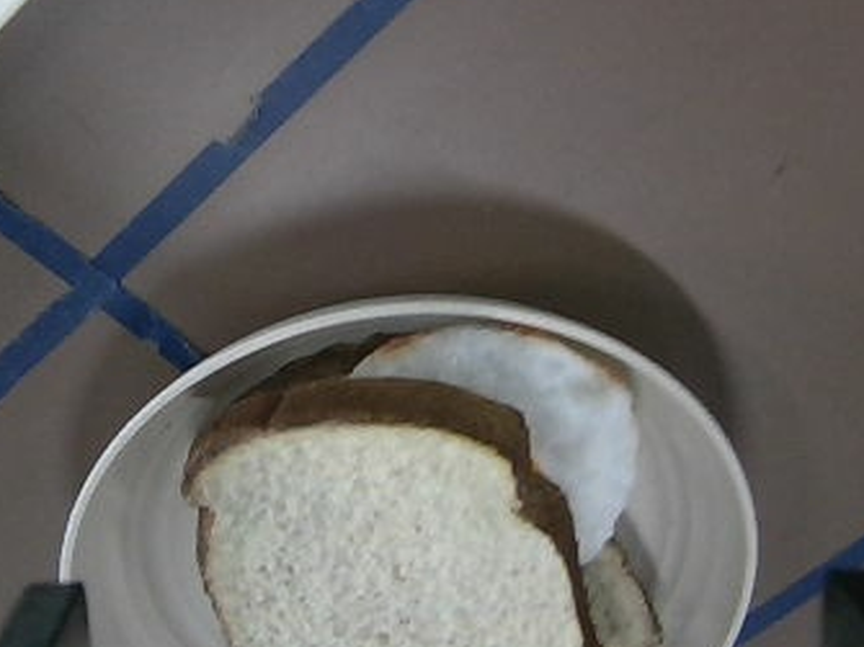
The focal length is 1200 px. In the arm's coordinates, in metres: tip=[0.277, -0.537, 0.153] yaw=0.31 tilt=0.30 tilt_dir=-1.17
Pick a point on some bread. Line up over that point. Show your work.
Bread: pixel (385, 532)
Going straight down, the gripper lands at: (386, 150)
Gap right in the picture ≈ -0.003 m
Gap up in the picture ≈ -0.089 m
Picture right, in the arm's axes = (cos(yaw), sin(yaw)) = (cos(0.31), sin(0.31)) = (0.952, 0.305)
Picture up, in the arm's axes = (-sin(yaw), cos(yaw)) = (-0.305, 0.952)
Move = gap right × picture right + gap up × picture up = -0.003 × (0.952, 0.305) + (-0.089) × (-0.305, 0.952) = (0.024, -0.086) m
Target = tip + move = (0.277, -0.537) + (0.024, -0.086) = (0.301, -0.623) m
Distance to move = √(0.024² + (-0.086)²) = 0.089 m
Already lined up (within 0.02 m)? 0.089 ≥ 0.02, so no
